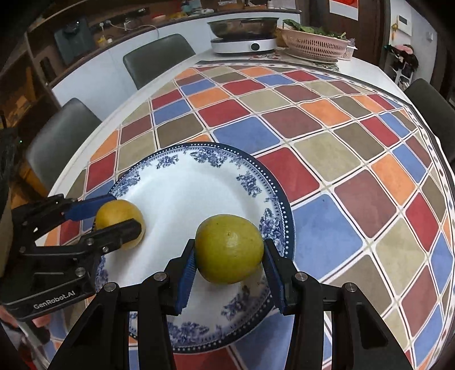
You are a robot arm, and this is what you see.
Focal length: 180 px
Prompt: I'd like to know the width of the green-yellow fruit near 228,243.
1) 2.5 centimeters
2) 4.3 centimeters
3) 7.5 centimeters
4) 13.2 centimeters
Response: 2) 4.3 centimeters

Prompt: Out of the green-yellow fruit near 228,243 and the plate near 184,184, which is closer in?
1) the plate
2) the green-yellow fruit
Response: 2) the green-yellow fruit

